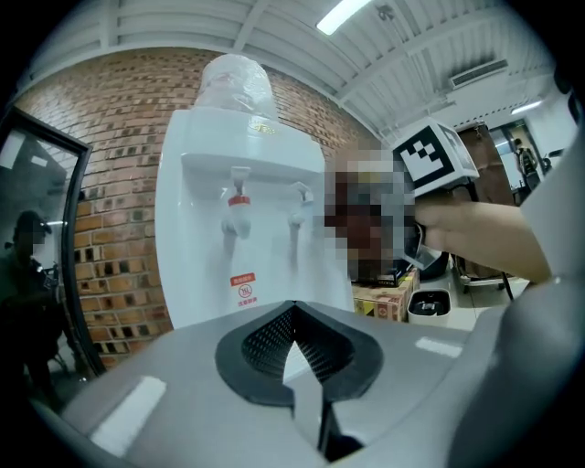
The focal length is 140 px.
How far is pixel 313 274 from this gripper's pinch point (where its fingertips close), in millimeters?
143

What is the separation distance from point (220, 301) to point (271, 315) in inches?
4.47

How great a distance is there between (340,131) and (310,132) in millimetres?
626

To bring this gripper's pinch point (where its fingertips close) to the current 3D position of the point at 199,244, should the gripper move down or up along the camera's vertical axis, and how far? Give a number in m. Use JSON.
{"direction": "up", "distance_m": 0.039}

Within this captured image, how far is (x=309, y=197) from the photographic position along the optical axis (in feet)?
0.68

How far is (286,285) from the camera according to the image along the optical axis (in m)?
0.21

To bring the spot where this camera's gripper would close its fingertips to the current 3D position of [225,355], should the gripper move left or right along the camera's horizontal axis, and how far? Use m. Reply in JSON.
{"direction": "left", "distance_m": 0.036}

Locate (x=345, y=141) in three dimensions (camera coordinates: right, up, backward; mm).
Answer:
(622, 1034, -1330)

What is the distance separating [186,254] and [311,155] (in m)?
0.27

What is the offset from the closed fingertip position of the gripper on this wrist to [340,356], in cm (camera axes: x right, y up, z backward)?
(1.8, -1.2, 5.4)

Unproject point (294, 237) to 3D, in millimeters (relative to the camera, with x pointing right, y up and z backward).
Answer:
(7, -8, -241)

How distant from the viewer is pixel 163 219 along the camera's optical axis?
0.374ft

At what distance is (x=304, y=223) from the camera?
259 millimetres

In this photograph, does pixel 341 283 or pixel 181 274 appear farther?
pixel 341 283

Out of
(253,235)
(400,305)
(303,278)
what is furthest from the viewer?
(400,305)

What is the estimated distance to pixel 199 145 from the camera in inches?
5.50

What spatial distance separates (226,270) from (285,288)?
0.318 ft

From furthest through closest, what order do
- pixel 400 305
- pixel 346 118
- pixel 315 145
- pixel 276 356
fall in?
1. pixel 346 118
2. pixel 400 305
3. pixel 315 145
4. pixel 276 356

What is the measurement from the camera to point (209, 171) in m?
0.17

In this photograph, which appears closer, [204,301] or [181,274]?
[181,274]

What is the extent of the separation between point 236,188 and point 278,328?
0.14 meters

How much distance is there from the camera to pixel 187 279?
4.91 inches

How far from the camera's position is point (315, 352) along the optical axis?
0.07 m

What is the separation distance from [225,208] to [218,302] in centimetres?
12.6

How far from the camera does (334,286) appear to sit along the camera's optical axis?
10.15 inches

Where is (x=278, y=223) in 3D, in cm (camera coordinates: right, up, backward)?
(-2.0, 1.5, -22.7)
